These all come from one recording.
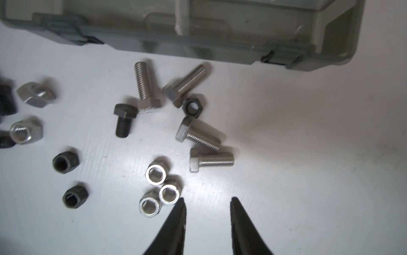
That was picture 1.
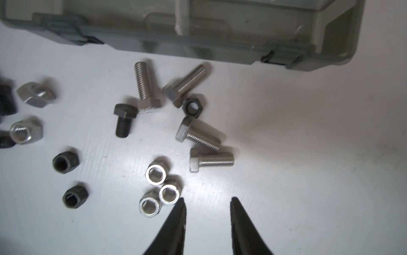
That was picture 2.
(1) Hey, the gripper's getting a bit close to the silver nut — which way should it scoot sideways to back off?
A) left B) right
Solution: B
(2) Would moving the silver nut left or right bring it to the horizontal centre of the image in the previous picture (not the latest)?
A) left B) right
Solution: B
